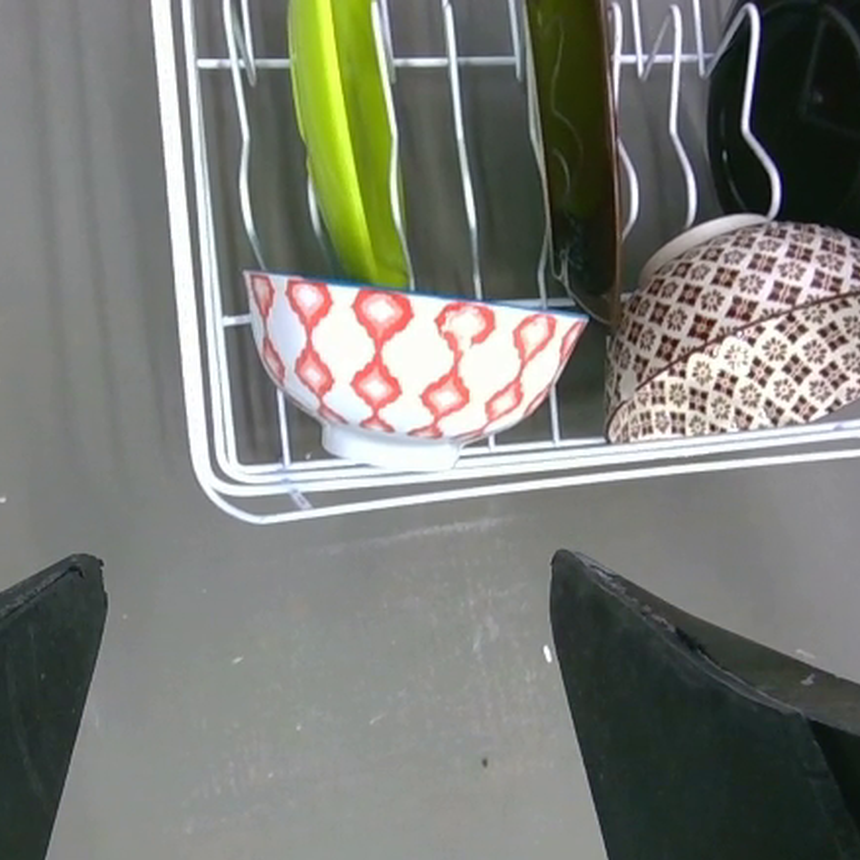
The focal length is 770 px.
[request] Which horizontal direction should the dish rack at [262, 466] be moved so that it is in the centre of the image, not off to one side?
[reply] right
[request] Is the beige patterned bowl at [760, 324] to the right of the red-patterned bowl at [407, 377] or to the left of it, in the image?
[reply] right
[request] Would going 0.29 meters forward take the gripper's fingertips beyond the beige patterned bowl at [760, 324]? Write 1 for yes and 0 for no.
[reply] 1
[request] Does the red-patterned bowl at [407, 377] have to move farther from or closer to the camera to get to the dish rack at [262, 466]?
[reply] farther
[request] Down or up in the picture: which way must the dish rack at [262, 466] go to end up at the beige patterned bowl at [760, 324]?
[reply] up
